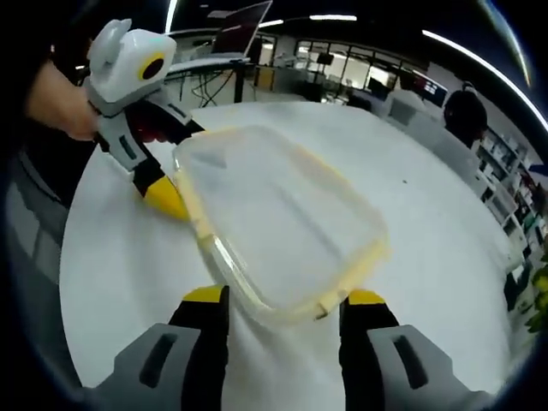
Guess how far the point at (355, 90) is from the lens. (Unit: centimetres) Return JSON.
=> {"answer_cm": 364.9}
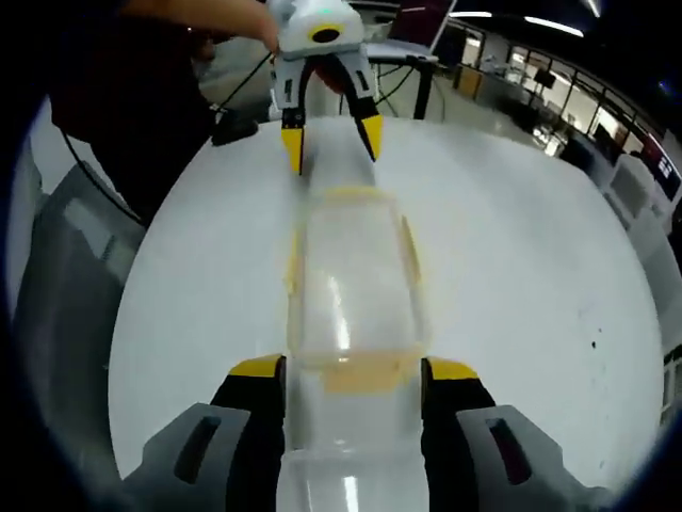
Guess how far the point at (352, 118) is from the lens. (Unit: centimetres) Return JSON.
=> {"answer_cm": 39.4}
